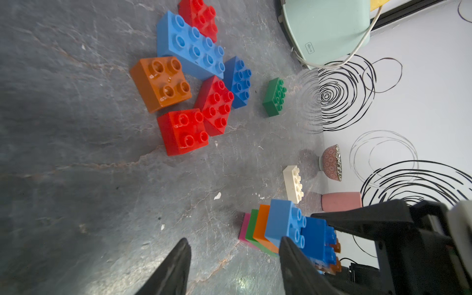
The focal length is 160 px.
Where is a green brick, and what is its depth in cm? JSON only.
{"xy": [272, 102], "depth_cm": 27.7}
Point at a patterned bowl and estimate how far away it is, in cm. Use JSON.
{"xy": [330, 160], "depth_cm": 53.0}
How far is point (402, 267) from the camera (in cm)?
15.0
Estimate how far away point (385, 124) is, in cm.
61.5
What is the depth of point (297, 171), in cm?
32.7
